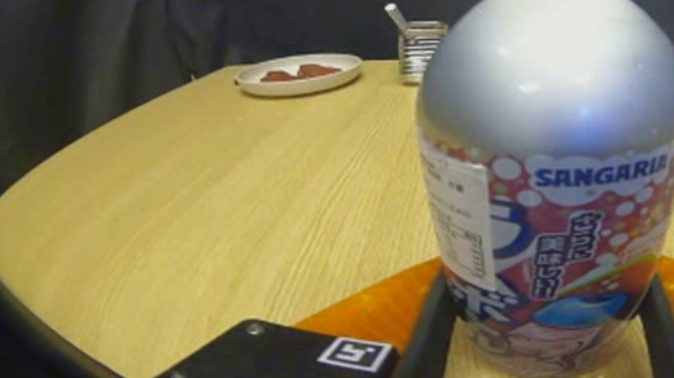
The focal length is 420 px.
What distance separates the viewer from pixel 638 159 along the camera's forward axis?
2.42 inches

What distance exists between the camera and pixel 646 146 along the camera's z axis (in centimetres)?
6.0

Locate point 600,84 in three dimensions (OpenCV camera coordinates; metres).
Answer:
(0.044, -0.020, 0.060)

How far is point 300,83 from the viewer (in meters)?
0.544

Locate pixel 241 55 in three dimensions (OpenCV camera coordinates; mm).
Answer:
(-236, -318, 906)

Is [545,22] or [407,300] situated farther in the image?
[407,300]

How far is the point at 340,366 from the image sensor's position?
0.085 meters

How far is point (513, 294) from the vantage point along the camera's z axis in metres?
0.093

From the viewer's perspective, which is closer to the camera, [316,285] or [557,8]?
[557,8]

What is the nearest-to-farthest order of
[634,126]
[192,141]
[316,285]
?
1. [634,126]
2. [316,285]
3. [192,141]

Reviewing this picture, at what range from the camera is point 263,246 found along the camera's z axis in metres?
0.260

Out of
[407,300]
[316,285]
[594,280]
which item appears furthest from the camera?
[316,285]

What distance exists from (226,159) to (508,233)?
1.122 feet

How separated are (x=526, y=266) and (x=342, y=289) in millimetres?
139

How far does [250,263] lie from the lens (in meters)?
0.246

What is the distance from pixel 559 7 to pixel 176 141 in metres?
0.456

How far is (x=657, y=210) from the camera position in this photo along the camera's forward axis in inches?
2.77

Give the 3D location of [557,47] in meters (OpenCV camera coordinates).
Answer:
(0.038, -0.029, 0.063)

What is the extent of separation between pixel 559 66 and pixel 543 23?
1.1 cm

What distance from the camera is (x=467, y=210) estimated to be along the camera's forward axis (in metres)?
0.086

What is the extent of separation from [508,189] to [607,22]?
0.042 meters

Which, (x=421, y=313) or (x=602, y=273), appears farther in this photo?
(x=421, y=313)

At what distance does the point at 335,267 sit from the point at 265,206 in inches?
3.71
